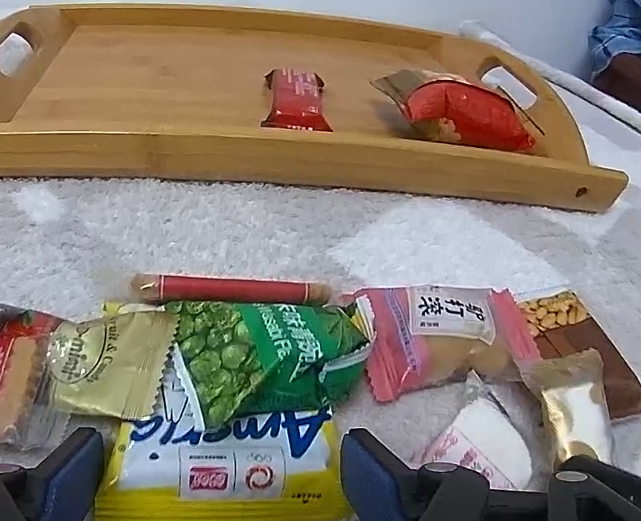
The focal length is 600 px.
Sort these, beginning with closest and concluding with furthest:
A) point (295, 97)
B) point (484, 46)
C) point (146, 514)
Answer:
point (146, 514) < point (295, 97) < point (484, 46)

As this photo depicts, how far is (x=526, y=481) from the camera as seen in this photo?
16.9cm

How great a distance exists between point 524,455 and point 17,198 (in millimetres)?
231

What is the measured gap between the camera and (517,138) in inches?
12.57

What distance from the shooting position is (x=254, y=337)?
169 mm

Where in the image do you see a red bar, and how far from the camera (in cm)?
(295,99), 30.6 cm

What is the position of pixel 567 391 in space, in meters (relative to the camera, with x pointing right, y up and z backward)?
(0.084, -0.042, -0.184)

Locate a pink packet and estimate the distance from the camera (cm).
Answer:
[431,335], 20.0 cm

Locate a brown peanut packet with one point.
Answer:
(583, 343)

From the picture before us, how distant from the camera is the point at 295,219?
265mm

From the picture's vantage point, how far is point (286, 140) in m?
0.265

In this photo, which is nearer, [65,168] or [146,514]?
[146,514]

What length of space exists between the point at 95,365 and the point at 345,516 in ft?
0.282

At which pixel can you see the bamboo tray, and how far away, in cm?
(231, 163), 26.9 cm

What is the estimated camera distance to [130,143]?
25.3 centimetres

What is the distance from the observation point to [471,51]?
0.455 m

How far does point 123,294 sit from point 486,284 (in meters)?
0.152

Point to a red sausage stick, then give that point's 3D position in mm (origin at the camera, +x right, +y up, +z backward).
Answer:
(227, 289), at (-29, -9, -187)

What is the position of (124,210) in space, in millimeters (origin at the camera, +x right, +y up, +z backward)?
(-84, 22, -249)

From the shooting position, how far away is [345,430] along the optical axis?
0.187m

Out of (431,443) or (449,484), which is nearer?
(449,484)

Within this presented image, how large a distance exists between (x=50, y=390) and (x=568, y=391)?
0.534 feet

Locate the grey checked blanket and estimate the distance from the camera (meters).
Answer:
(311, 223), 0.265 meters
